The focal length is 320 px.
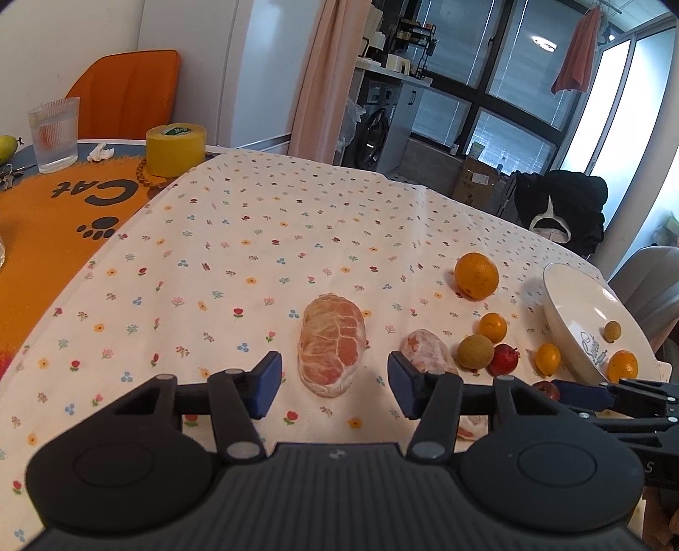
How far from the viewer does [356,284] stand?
0.256 metres

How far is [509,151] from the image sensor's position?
230.4cm

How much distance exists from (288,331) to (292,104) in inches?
40.17

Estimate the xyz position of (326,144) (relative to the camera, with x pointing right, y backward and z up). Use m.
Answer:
(-0.038, -1.181, 0.556)

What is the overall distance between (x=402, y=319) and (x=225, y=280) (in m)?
0.135

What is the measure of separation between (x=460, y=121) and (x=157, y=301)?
288.7 centimetres

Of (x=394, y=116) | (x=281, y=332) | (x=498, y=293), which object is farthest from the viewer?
(x=394, y=116)

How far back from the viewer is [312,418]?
0.161 metres

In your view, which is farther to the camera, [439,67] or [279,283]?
[439,67]

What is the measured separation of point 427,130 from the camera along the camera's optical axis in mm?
2544

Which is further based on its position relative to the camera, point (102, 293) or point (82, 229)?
point (82, 229)

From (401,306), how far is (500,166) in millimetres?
2700

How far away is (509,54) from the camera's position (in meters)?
1.819

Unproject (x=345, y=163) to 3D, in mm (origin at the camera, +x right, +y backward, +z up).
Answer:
(50, -1621, 646)

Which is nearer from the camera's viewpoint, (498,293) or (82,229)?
(82,229)

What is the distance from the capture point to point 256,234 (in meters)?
0.277

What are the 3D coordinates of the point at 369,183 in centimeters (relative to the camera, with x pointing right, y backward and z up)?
(4.7, -43.3, 14.2)

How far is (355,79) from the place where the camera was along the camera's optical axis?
1298 millimetres

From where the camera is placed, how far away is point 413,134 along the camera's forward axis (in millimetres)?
2567

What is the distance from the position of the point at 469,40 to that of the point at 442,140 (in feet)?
3.353

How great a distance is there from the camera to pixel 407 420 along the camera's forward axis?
17.1cm

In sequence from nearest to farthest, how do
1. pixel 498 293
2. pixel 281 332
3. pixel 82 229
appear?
pixel 281 332, pixel 82 229, pixel 498 293

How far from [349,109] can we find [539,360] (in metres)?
1.368
